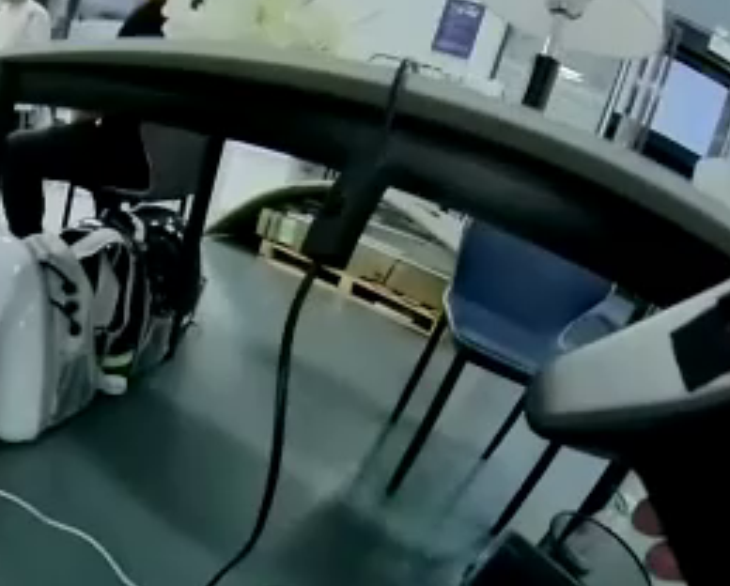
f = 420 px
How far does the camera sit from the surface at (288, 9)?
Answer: Maybe 29.9 centimetres.
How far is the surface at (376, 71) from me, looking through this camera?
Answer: Maybe 23.9 centimetres.
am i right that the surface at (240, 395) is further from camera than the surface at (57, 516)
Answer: yes
